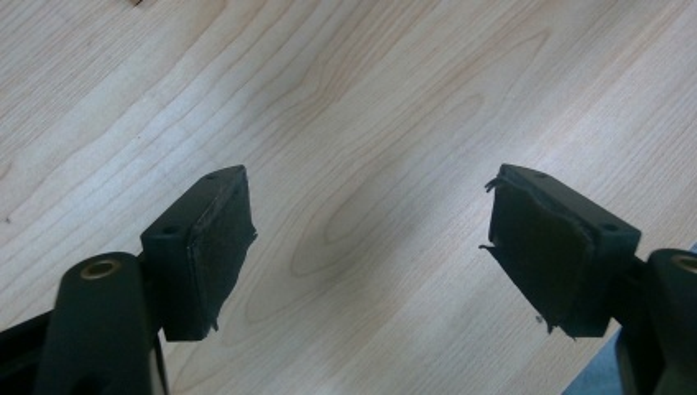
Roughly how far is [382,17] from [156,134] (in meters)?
0.12

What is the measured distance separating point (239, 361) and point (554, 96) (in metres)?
0.20

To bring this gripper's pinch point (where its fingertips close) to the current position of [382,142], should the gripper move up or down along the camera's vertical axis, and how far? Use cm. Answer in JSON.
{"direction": "up", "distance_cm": 2.2}

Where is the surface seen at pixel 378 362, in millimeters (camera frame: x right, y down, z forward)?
(14, 76, 164)

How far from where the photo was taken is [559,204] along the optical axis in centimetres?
8.1

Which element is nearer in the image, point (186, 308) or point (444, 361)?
point (186, 308)

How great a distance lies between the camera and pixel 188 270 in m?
0.07

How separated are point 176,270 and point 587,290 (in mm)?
85

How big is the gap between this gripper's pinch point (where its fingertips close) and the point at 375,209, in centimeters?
6.2

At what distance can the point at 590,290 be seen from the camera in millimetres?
74

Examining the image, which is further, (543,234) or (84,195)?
(84,195)

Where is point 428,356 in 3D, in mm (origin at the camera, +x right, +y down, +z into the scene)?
(37, 73, 165)

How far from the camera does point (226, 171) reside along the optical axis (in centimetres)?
10.3

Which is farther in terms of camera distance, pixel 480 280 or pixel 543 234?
pixel 480 280

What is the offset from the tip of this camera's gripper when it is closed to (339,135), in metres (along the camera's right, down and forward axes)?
(-0.009, -0.025, 0.063)

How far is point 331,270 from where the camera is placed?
0.544ft

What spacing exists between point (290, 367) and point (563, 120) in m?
0.18

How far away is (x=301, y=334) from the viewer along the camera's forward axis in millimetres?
163

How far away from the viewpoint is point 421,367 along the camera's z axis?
164mm

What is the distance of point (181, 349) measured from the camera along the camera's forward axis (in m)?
0.16

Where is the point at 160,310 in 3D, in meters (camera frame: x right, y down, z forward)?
(-0.040, 0.024, 0.075)

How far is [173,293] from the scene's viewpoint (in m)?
0.07

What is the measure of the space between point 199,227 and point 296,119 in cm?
10.5

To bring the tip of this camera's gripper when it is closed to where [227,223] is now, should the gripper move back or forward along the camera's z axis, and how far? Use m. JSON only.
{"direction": "back", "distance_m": 0.017}

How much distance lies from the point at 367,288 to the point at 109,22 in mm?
177
